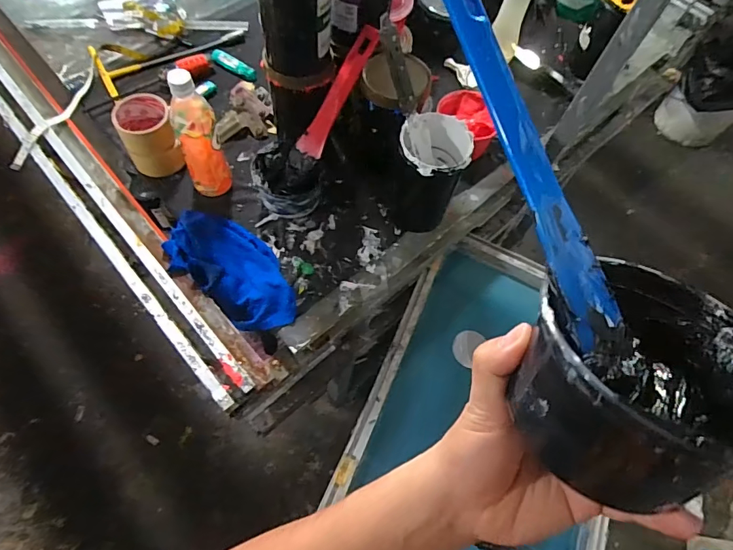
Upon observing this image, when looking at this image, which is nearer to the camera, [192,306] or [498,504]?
[498,504]

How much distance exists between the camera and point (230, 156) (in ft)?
2.614

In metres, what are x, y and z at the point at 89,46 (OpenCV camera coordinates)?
(-0.554, -0.455, 0.901)

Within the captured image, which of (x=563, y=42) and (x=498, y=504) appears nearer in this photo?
(x=498, y=504)

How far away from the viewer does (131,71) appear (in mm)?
890

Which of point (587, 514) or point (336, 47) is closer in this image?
point (587, 514)

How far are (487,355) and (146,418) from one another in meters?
1.467

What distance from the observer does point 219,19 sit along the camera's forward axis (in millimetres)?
978

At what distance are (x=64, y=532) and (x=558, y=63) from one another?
175.9cm

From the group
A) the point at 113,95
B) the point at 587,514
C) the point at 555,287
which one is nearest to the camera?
the point at 555,287

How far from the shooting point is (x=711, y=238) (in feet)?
5.980

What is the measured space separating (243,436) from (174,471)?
0.215 metres

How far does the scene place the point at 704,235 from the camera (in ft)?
5.993

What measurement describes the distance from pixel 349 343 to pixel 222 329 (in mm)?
222

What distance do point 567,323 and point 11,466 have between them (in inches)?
69.81

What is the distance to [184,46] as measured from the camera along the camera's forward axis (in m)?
0.919

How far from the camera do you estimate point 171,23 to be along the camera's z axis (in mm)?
925

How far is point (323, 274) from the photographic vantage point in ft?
2.362

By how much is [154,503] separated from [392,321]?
1020 millimetres

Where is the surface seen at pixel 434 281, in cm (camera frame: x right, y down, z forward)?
(12.5, 1.2, 85.1)

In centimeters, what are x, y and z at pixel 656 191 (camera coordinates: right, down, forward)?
(134.9, -38.8, 216.9)

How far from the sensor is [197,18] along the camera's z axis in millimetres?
965

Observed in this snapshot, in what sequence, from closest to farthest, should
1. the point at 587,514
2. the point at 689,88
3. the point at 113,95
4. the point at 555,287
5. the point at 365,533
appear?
1. the point at 555,287
2. the point at 587,514
3. the point at 365,533
4. the point at 113,95
5. the point at 689,88
